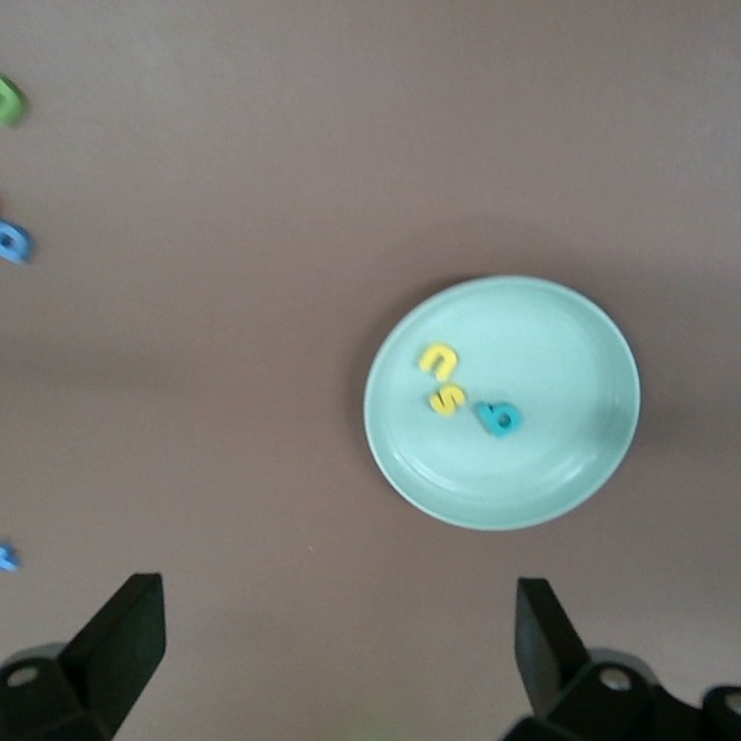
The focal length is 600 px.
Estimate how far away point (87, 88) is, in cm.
38.8
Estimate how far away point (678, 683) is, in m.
0.55
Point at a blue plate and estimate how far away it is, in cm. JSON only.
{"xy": [537, 348], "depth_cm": 43.4}
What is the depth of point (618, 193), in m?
0.40
